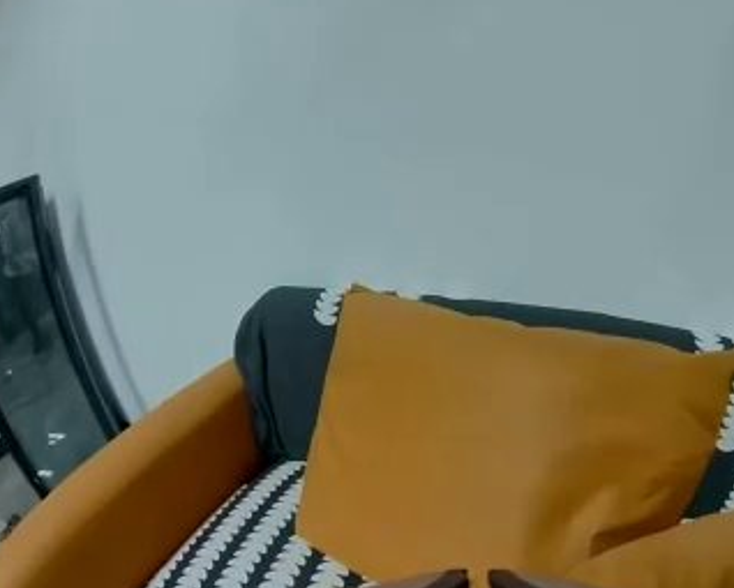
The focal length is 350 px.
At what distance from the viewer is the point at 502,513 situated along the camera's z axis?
0.823 ft

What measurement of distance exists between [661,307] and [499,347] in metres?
0.297

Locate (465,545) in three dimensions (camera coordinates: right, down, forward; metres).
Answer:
(0.081, 0.235, 0.263)

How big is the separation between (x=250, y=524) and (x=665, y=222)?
0.770 metres

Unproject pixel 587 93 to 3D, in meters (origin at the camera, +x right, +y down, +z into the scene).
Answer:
(0.266, -0.295, 0.412)

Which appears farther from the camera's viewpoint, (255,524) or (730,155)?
(255,524)

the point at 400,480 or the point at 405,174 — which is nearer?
the point at 400,480

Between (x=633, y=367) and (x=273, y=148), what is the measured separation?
665 mm

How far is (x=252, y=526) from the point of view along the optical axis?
0.479 meters

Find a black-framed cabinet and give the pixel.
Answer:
(19, 330)

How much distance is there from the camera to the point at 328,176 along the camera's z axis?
0.629 meters

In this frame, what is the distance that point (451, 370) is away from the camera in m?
0.355

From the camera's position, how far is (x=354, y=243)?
24.93 inches

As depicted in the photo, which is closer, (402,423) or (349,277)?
(402,423)

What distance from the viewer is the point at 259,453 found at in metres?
0.664

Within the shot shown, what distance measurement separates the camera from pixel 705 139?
1.109 feet

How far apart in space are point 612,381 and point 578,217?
28.3cm

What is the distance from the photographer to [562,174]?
0.449 meters
